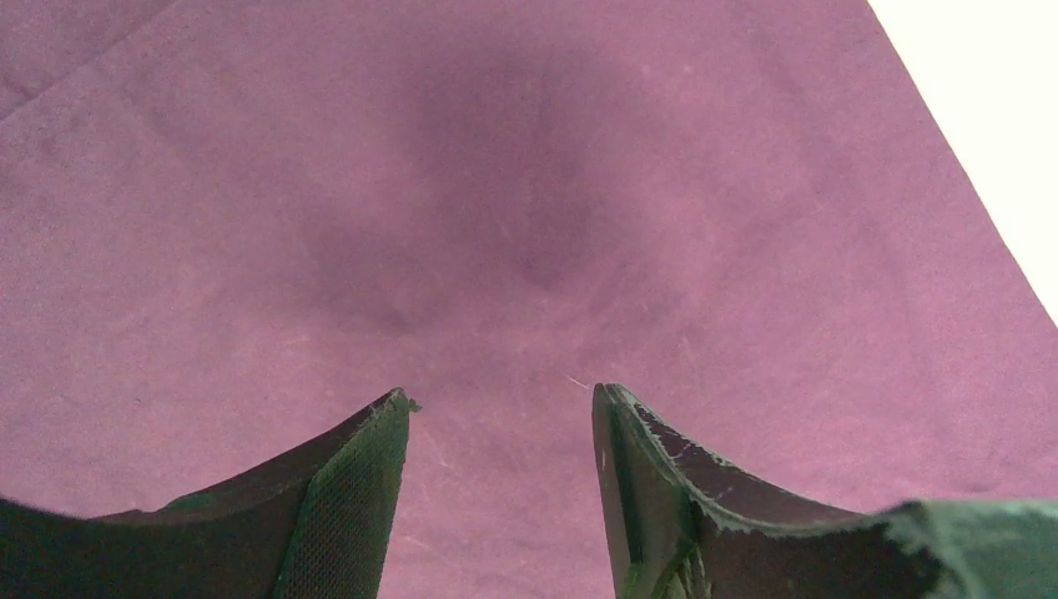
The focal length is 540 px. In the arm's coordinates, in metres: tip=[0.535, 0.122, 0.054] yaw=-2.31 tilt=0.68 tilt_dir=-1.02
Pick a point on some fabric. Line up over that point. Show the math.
Fabric: pixel (494, 202)
Spot straight below the gripper: (489, 355)
Error right in the image ≈ 0.001 m
Error up in the image ≈ 0.051 m
Image right, in the arm's axes = (cos(yaw), sin(yaw)) = (cos(-2.31), sin(-2.31)) = (-0.674, -0.739)
Image up, in the arm's axes = (-sin(yaw), cos(yaw)) = (0.739, -0.674)
Move = error right × image right + error up × image up = 0.001 × (-0.674, -0.739) + 0.051 × (0.739, -0.674) = (0.037, -0.035) m
Target = tip + move = (0.535, 0.122) + (0.037, -0.035) = (0.572, 0.087) m
Distance to move = √(0.037² + (-0.035)²) = 0.051 m
Already lined up (within 0.02 m)? 0.051 ≥ 0.02, so no
